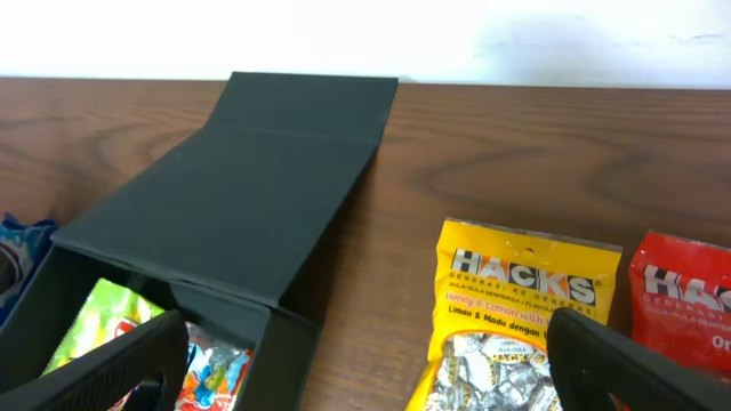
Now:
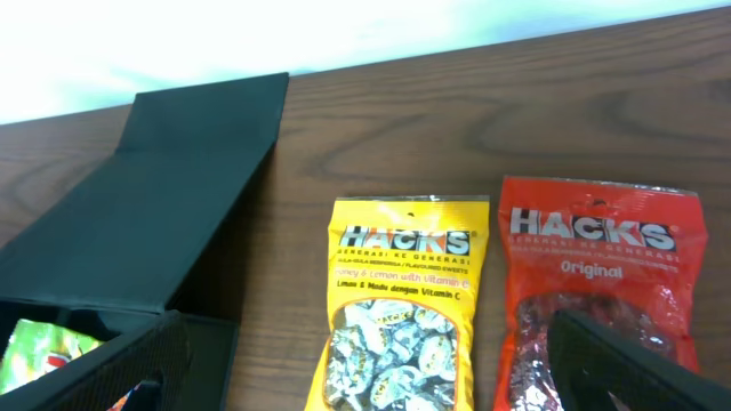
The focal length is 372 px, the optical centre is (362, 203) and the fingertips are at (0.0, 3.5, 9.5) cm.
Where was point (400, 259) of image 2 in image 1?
[519, 296]
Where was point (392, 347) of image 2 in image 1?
[499, 387]
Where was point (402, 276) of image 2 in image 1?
[522, 315]
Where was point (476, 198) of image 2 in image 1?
[606, 246]
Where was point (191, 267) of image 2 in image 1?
[304, 264]
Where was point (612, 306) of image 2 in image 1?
out of view
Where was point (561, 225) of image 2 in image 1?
[705, 294]
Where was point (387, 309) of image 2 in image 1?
[504, 347]
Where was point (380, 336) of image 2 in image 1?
[490, 374]
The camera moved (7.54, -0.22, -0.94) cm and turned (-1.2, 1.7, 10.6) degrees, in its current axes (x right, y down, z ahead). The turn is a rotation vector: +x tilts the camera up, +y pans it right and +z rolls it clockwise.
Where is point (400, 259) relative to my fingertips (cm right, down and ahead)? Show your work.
Same point in image 1: (519, 296)
Lens distortion: small
Corrected for the turn = (519, 296) rotated by (1.2, -1.7, -10.6) degrees = (519, 258)
Shift in x = 519 − 400 = 119 px
Pixels from centre = 519 − 362 = 157 px
Depth = (focal length × move right − pixels from centre × move ahead) / shift = (372 × 7.54 − 157 × (-0.94)) / 119 = (2804.88 − (-147.58)) / 119 = 2952.46 / 119 = 24.8 cm
Right of the camera = (x − centre x) × depth / focal length = (400 − 362) × 24.8 / 372 = 2.5 cm
Down from the camera = (y − centre y) × depth / focal length = (259 − 203) × 24.8 / 372 = 3.7 cm
Offset = (right, down, depth) − fingertips = (2.5, 3.7, 24.8) − (0.0, 3.5, 9.5) = (2.5, 0.2, 15.3) cm
Between the fingers? no
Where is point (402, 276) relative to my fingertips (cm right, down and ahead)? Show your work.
Same point in image 1: (522, 315)
Lens distortion: small
Corrected for the turn = (522, 315) rotated by (1.2, -1.7, -10.6) degrees = (525, 276)
Shift in x = 525 − 402 = 123 px
Pixels from centre = 525 − 362 = 163 px
Depth = (focal length × move right − pixels from centre × move ahead) / shift = (372 × 7.54 − 163 × (-0.94)) / 123 = (2804.88 − (-153.22)) / 123 = 2958.1 / 123 = 24.0 cm
Right of the camera = (x − centre x) × depth / focal length = (402 − 362) × 24.0 / 372 = 2.6 cm
Down from the camera = (y − centre y) × depth / focal length = (276 − 203) × 24.0 / 372 = 4.7 cm
Offset = (right, down, depth) − fingertips = (2.6, 4.7, 24.0) − (0.0, 3.5, 9.5) = (2.6, 1.2, 14.5) cm
Between the fingers? no
